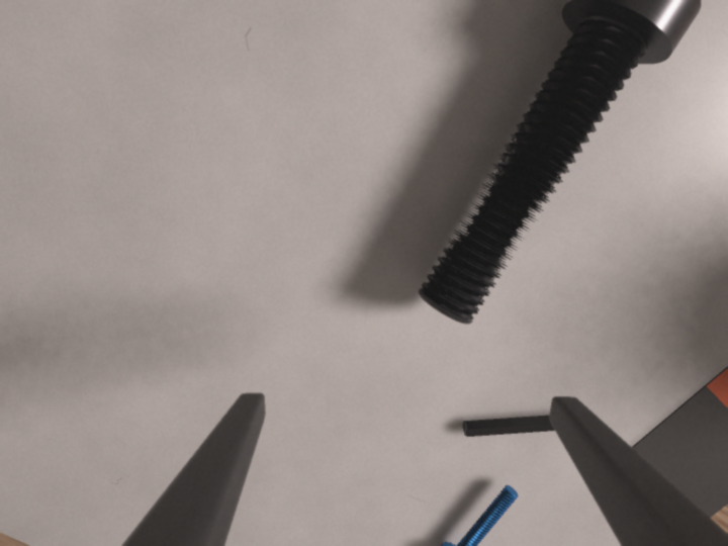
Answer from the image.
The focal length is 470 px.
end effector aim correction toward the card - 12.2cm to the right; 6.5cm down
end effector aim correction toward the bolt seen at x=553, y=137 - 4.1cm to the right; 5.4cm up
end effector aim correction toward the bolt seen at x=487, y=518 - 3.8cm to the right; 8.7cm down
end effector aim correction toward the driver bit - 4.3cm to the right; 4.9cm down
